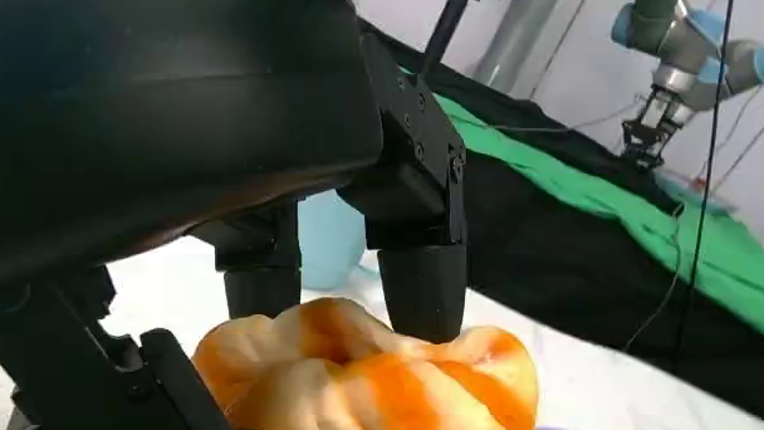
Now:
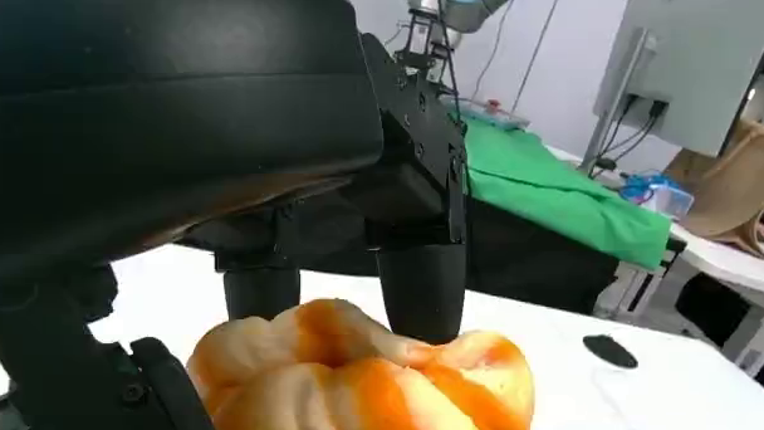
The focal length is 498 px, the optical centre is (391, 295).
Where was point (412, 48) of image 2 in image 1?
[645, 121]
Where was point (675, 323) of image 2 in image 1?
out of view
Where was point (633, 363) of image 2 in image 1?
out of view
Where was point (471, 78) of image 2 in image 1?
[678, 150]
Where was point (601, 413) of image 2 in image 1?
out of view
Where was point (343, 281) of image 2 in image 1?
[569, 342]
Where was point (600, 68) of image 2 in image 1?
out of view
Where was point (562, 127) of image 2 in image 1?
out of view
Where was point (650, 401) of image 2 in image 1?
out of view
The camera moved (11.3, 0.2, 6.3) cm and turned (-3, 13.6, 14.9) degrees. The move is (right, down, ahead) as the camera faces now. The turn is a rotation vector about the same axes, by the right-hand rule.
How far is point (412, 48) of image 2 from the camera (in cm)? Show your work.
In image 1: (645, 121)
Lens distortion: small
Corrected for the turn = (645, 121) rotated by (3, -13.6, -14.9) degrees = (463, 64)
Disparity in x = 463 - 412 = 51 px
Pixels from centre = 463 - 391 = 72 px
Depth = (focal length · move right - pixels from centre · move ahead) / disparity = (498 · 11.3 - 72 · 6.3) / 51 = (5627.4 - 453.6) / 51 = 5173.8 / 51 = 101.4 cm
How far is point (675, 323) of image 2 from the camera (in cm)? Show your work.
In image 1: out of view, so can't triangulate
Estimated depth ≈ 154.6 cm
